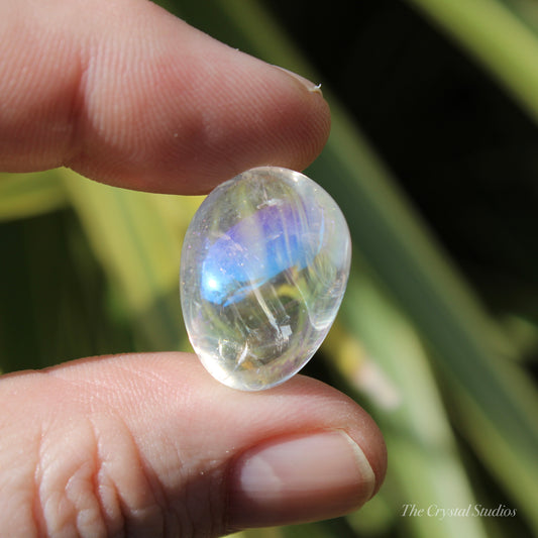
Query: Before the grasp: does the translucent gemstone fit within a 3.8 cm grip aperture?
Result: yes
